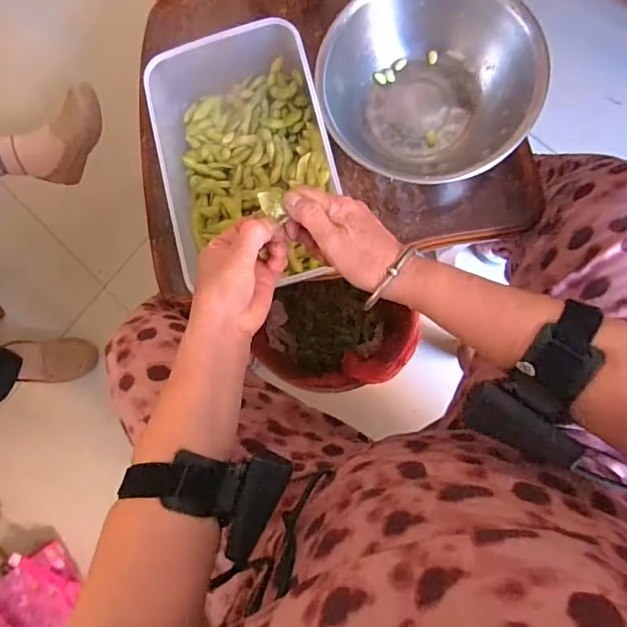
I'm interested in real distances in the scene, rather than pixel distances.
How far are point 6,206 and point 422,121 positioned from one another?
101.2 cm

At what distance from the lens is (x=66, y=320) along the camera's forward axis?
118.5 centimetres

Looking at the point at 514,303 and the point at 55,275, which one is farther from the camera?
the point at 55,275

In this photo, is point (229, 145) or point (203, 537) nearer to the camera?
point (203, 537)

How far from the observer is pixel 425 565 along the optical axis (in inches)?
10.06

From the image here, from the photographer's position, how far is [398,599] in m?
0.245

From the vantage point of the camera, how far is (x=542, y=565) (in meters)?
0.239

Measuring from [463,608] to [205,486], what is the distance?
0.171 m

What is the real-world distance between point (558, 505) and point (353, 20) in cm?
44.7

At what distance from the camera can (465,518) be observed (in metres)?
0.301

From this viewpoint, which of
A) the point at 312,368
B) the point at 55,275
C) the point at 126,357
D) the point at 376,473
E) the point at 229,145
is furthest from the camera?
the point at 55,275

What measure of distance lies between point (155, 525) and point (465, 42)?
50.5 centimetres

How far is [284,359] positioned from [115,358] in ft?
1.089

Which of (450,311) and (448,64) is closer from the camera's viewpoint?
(450,311)

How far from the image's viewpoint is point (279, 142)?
50.9 centimetres

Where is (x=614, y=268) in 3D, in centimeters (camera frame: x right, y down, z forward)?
(25.4, -4.1, 42.2)

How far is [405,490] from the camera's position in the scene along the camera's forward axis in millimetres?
334

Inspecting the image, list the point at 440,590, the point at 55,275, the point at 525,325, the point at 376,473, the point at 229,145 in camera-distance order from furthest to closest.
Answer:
the point at 55,275, the point at 229,145, the point at 376,473, the point at 525,325, the point at 440,590

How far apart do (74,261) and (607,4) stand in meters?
1.318

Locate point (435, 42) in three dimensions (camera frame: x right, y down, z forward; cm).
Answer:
(12.6, -28.3, 48.1)

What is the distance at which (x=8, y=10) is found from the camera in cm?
115.5

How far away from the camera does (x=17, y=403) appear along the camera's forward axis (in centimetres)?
108.0

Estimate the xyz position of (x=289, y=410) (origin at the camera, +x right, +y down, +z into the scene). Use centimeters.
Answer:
(-2.7, 9.8, 50.7)
